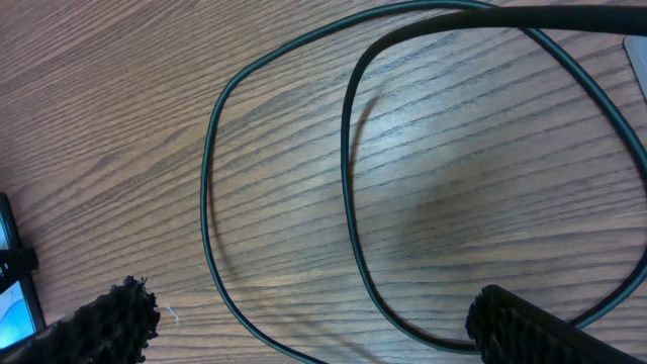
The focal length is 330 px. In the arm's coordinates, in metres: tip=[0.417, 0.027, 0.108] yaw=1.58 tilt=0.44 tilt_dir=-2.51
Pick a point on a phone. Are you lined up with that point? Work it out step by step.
Phone: pixel (21, 312)
Going straight down, the gripper lands at: (370, 222)
Offset right in the picture ≈ -0.319 m
Offset up in the picture ≈ -0.103 m
Picture right, in the arm's axes = (cos(yaw), sin(yaw)) = (cos(1.58), sin(1.58)) = (-0.009, 1.000)
Picture up, in the arm's axes = (-sin(yaw), cos(yaw)) = (-1.000, -0.009)
Move = offset right × picture right + offset up × picture up = -0.319 × (-0.009, 1.000) + (-0.103) × (-1.000, -0.009) = (0.106, -0.318) m
New position = tip + move = (0.417, 0.027) + (0.106, -0.318) = (0.523, -0.291) m
Distance to move = √(0.106² + (-0.318)²) = 0.335 m
Lined up (within 0.02 m)? 0.335 ≥ 0.02, so no
